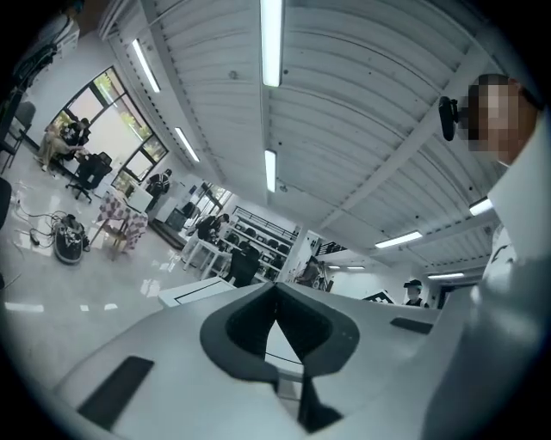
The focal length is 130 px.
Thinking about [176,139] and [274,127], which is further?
[176,139]

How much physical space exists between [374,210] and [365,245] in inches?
82.36

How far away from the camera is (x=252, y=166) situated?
324.3cm

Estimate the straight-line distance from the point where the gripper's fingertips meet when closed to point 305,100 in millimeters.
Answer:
2074

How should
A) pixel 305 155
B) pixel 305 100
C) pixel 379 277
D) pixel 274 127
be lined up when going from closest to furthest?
pixel 305 100
pixel 274 127
pixel 305 155
pixel 379 277

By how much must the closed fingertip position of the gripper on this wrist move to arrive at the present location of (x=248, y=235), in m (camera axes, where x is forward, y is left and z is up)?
(3.622, 0.767, -0.445)

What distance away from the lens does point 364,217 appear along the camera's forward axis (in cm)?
284.9

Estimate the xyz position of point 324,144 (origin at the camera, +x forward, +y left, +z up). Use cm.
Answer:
(183.2, -79.6, 119.0)

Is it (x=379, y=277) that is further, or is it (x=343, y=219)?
(x=379, y=277)

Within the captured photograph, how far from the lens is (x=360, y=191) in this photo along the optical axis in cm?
212.1

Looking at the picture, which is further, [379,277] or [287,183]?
[379,277]

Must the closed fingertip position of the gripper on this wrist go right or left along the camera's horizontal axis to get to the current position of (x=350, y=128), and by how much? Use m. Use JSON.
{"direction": "right", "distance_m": 1.023}

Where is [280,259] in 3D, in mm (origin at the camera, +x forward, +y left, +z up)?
(3568, -168, -1140)

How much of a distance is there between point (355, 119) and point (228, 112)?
2152mm

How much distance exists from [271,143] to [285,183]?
1.129 meters

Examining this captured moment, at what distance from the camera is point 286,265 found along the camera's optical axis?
3.564 metres

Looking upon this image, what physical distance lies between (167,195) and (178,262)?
10.151 feet

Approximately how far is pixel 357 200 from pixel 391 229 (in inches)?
61.88

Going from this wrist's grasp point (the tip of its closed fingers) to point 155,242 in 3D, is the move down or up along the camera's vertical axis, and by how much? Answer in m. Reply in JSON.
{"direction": "down", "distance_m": 0.569}

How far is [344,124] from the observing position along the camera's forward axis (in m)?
1.382

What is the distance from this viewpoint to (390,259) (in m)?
3.650

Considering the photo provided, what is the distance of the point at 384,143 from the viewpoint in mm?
1282

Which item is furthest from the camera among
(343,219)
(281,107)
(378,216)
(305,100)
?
(343,219)

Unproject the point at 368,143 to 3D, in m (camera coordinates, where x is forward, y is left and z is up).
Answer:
(1.429, -1.325, 1.056)

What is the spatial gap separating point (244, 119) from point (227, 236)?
3020 millimetres

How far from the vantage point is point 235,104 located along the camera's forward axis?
1.764 meters

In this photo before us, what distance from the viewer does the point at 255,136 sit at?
2.290 meters
